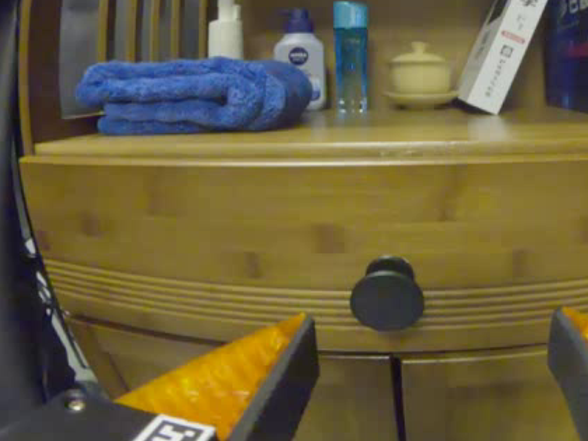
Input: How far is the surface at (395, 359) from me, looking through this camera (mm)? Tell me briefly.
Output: In camera coordinates, the surface at (395, 359) has a depth of 305 millimetres.
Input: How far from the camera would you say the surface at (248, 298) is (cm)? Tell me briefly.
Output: The estimated depth of the surface at (248, 298) from the camera is 30.0 centimetres.
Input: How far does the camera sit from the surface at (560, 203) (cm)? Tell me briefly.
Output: Relative to the camera, the surface at (560, 203) sits at a depth of 23.3 centimetres.
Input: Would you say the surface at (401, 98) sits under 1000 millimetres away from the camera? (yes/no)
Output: yes
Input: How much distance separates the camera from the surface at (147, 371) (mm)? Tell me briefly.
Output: In this image, the depth of the surface at (147, 371) is roughly 361 millimetres.
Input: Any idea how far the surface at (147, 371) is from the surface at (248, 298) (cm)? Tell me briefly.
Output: Straight-line distance, the surface at (147, 371) to the surface at (248, 298): 14.8 centimetres.
